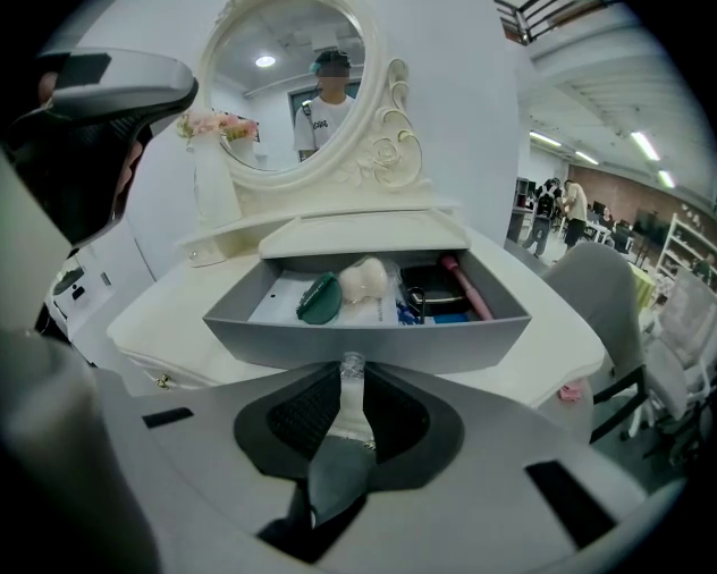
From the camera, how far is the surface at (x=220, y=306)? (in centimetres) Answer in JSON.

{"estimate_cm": 13.5}

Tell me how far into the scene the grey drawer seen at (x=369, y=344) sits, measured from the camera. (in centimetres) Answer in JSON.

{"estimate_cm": 11.6}

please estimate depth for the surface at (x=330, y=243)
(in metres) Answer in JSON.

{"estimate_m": 0.192}

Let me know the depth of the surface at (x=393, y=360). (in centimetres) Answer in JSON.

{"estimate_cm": 12.1}

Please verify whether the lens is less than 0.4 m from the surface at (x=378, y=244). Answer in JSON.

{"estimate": true}

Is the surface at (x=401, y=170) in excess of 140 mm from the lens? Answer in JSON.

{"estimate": true}

